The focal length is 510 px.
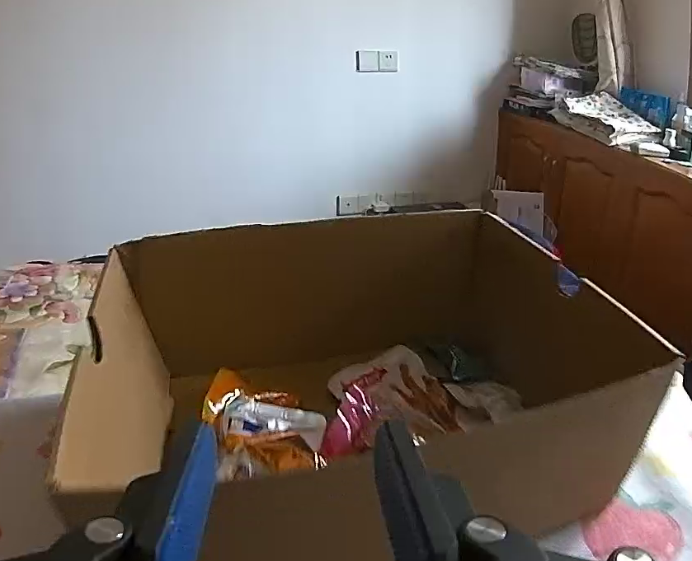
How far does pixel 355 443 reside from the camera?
0.294m

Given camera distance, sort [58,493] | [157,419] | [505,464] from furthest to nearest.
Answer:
[157,419]
[505,464]
[58,493]

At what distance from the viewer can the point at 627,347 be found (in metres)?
0.267

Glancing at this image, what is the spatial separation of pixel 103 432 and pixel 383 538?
143mm

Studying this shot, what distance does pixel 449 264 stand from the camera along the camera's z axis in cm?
42.8

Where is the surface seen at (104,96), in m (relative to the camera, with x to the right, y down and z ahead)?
(-0.857, -0.679, 1.604)

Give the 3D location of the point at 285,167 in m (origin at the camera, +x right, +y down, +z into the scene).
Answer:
(-0.231, -0.443, 1.946)

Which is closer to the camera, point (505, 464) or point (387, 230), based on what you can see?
point (505, 464)

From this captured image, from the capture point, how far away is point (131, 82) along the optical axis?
161.7 centimetres

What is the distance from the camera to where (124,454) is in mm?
239

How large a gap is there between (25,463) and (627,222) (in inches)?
67.49

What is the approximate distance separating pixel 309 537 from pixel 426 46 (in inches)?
79.49

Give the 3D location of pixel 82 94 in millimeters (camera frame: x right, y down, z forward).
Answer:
(-933, -690, 1572)

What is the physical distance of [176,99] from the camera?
66.86 inches

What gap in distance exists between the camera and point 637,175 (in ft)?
4.675

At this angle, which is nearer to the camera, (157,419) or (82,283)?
(157,419)

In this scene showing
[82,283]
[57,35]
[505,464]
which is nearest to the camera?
[505,464]

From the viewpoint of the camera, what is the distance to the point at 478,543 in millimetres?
72

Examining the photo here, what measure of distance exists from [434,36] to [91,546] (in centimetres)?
212.0

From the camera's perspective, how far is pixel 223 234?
1.192 ft

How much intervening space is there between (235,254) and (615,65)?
6.302 feet

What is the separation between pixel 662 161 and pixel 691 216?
0.238 metres

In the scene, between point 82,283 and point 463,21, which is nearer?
point 82,283
